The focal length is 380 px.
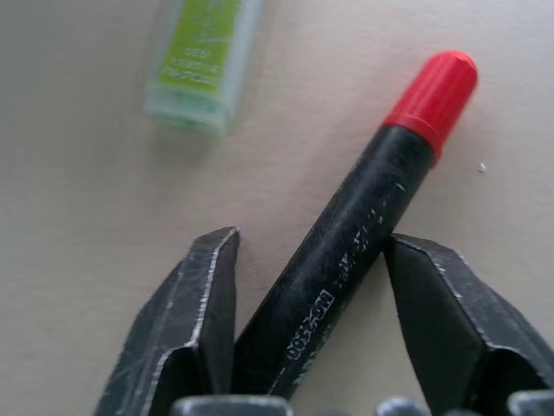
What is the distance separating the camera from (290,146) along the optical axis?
11.2 centimetres

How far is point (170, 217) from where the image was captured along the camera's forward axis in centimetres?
10.6

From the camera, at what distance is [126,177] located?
0.347 feet

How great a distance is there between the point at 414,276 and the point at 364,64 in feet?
0.237

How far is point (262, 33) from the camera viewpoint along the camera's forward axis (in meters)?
0.116

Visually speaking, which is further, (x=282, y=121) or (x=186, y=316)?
(x=282, y=121)

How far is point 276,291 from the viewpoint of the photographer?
0.294 feet

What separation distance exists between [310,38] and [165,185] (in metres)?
0.065

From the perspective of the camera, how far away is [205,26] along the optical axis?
103 millimetres

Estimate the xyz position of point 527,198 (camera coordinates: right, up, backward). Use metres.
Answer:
(0.080, 0.003, -0.116)

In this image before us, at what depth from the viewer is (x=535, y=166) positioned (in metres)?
0.118

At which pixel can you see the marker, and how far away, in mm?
[364,230], 90 mm

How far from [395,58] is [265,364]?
0.332 feet

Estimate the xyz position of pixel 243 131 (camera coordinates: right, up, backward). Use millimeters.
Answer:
(-10, 23, -111)

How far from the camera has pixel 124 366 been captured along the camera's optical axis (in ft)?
0.190

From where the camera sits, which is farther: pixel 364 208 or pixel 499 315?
pixel 364 208
